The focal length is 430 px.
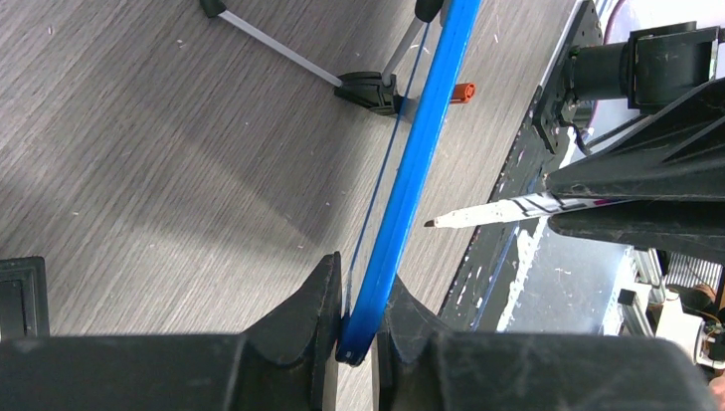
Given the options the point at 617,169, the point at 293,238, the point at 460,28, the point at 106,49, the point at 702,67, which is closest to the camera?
the point at 460,28

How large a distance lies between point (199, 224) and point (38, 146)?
79mm

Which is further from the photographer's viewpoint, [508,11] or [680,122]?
[508,11]

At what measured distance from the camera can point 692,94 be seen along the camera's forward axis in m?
0.172

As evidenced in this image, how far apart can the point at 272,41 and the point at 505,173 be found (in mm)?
296

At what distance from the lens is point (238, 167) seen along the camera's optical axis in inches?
9.59

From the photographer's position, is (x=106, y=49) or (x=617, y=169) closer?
(x=617, y=169)

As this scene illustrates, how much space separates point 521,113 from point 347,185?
261mm

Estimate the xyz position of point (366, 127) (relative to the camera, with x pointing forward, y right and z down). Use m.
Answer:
(0.309, 0.003, -0.055)

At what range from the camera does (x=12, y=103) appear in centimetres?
17.2

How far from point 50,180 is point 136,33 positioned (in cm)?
7.8

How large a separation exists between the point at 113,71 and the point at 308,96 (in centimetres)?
11.1

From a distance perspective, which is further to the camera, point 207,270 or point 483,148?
point 483,148

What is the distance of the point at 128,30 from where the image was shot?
198 mm

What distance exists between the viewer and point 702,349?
3.008 feet

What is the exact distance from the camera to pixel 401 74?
32.6cm

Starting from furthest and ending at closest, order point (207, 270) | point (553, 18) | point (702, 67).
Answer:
1. point (553, 18)
2. point (702, 67)
3. point (207, 270)

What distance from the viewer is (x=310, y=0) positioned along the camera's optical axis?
0.265 meters

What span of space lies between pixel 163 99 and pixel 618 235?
21.2 cm

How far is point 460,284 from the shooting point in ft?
1.374

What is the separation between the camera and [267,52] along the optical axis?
249 millimetres

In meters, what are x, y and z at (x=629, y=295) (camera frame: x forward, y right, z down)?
(0.783, 0.490, 0.164)

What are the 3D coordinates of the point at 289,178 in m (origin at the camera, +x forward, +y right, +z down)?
(0.269, -0.045, -0.017)
